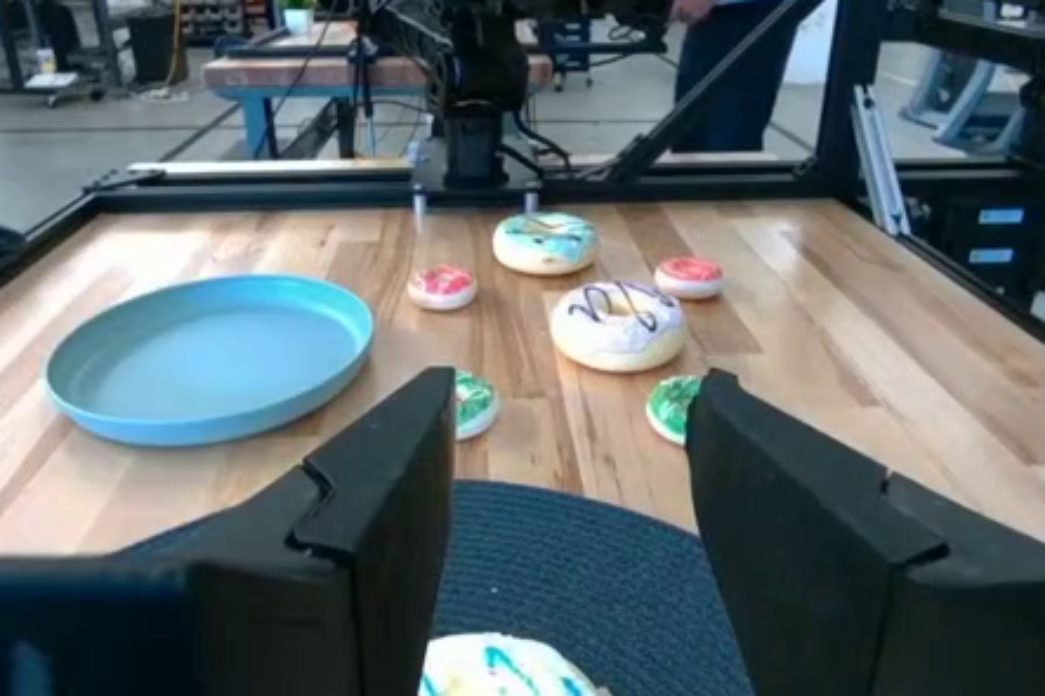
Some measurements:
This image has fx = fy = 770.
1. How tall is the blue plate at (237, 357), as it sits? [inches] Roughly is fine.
1 in
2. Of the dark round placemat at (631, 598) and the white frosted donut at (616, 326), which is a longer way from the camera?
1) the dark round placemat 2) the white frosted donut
2) the white frosted donut
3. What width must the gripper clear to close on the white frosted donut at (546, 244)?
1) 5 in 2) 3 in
2) 3 in
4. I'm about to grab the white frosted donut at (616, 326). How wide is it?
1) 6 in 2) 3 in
2) 3 in
